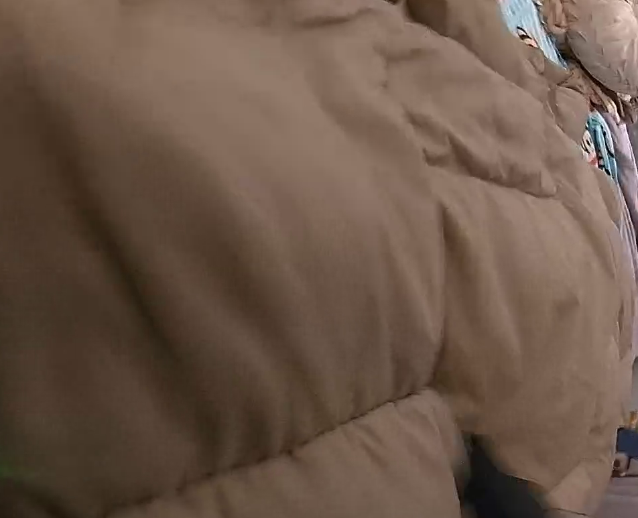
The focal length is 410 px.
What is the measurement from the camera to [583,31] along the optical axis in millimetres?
587

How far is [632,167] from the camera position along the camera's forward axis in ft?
2.424

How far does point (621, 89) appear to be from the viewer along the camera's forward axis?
25.11 inches

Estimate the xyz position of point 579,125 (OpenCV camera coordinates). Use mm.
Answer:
(198, -110, 260)

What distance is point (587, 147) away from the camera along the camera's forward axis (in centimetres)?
63.7

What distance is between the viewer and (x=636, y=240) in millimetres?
760

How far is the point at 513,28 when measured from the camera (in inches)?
19.37

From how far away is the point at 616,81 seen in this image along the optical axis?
0.622m

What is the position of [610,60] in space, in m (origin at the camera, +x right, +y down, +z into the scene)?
(0.557, -0.409, 0.581)

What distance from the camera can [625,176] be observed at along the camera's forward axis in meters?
0.732

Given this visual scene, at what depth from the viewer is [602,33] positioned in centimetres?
56.1
